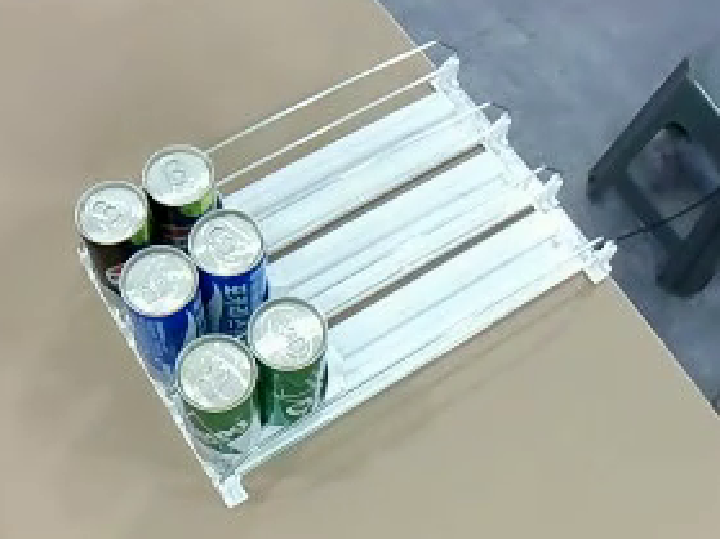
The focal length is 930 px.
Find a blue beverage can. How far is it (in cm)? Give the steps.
Pixel: (228, 251)
Edges: (201, 281), (264, 265)
Size in the image = √((264 − 201)² + (281 − 265)²) = 65 px
True size ≈ 4.3 cm
Depth = focal length × true size / size in the image = 930 × 4.3 / 65 = 61.5 cm
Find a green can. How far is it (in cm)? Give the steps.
Pixel: (285, 328)
Edges: (256, 361), (326, 361)
Size in the image = 326 − 256 = 70 px
True size ≈ 4.5 cm
Depth = focal length × true size / size in the image = 930 × 4.5 / 70 = 59.8 cm
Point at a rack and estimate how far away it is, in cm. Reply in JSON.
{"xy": [406, 225], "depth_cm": 78.3}
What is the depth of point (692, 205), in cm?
182.7
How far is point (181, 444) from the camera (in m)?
0.701
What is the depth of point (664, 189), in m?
1.857
